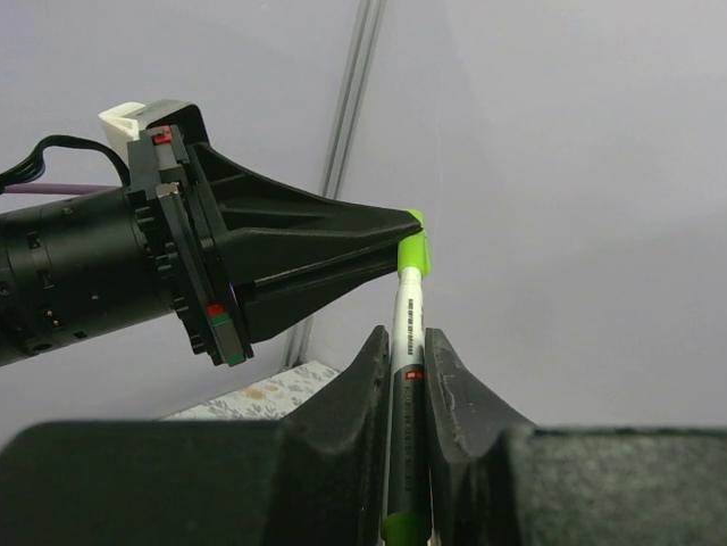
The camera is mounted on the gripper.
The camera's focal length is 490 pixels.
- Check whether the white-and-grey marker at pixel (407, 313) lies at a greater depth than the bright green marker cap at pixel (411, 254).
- no
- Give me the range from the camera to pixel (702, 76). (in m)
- 0.593m
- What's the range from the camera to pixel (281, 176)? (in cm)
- 81.9cm
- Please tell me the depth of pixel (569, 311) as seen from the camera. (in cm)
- 71.6cm
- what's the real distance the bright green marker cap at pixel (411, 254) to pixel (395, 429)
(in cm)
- 9.5cm
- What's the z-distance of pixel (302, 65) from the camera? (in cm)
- 78.0cm
